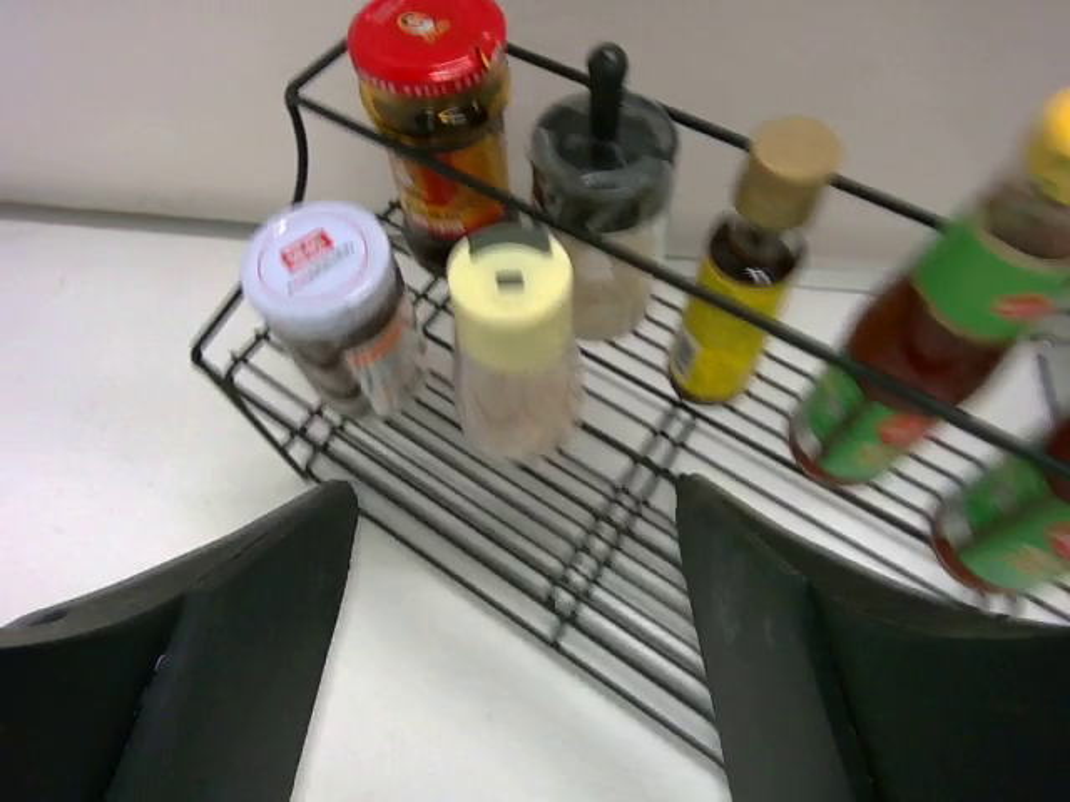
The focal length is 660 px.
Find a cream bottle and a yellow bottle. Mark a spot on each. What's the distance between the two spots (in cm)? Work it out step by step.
Cream bottle: pixel (514, 341), depth ≈ 24.0 cm
Yellow bottle: pixel (744, 276), depth ≈ 24.2 cm
Gap in the image plane ≈ 8.8 cm
Depth gap = 24.2 - 24.0 = 0.2 cm
Straight-line distance = √(gap in the image plane² + depth gap²) = √(8.8² + 0.2²) = 8.8 cm
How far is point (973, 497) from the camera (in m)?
0.263
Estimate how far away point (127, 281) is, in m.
0.575
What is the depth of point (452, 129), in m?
0.277
